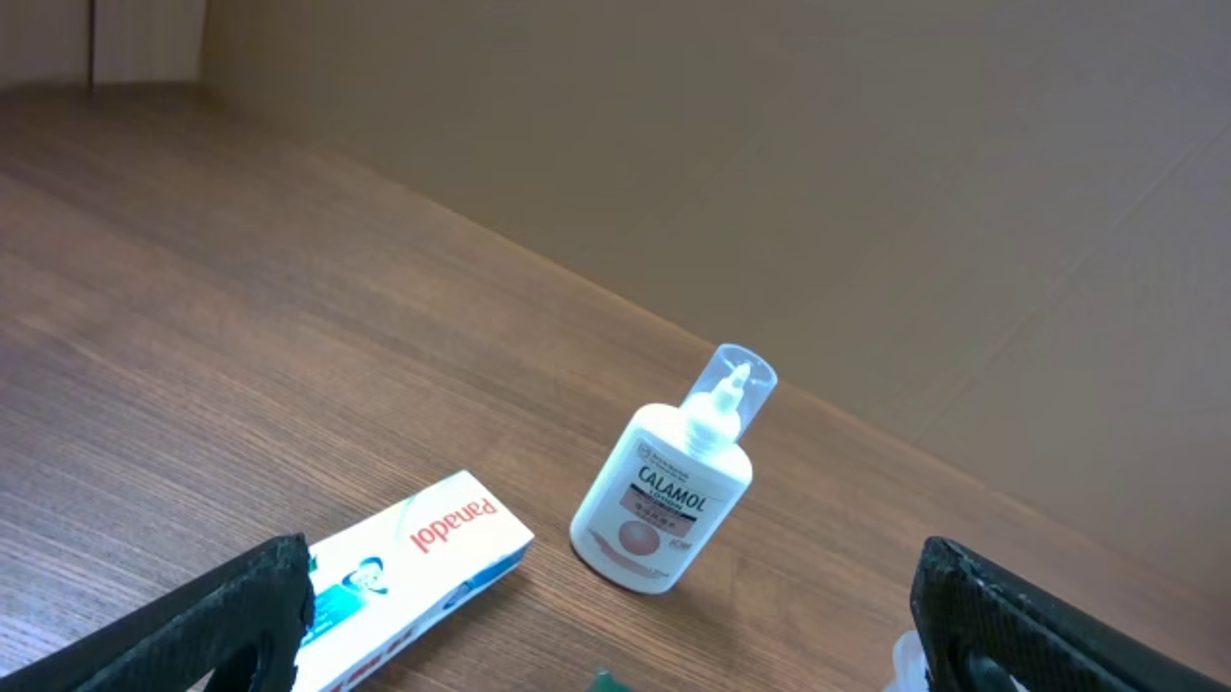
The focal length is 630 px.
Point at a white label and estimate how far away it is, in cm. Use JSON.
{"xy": [664, 502], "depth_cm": 29.2}
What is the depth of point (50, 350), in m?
0.292
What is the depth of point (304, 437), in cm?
31.5
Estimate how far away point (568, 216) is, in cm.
61.1
